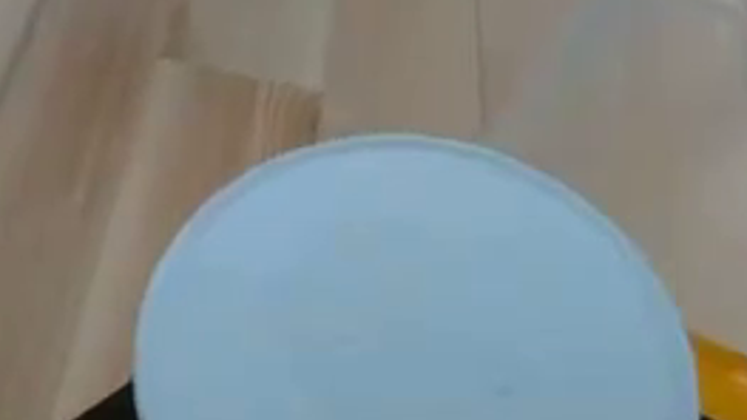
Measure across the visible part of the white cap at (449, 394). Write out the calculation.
Real span ≈ 4.5 cm
Endpoints: (134, 394), (697, 394)
Apparent span = 697 − 134 = 563 px
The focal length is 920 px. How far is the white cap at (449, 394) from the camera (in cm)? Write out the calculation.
Distance from the camera = focal length × real span ÷ apparent span = 920 × 4.5 ÷ 563 = 7.4 cm
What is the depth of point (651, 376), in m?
0.074
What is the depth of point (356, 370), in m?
0.074
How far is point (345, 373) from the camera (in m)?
0.073
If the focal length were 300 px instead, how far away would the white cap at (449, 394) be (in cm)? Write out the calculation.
Distance from the camera = focal length × real span ÷ apparent span = 300 × 4.5 ÷ 563 = 2.4 cm
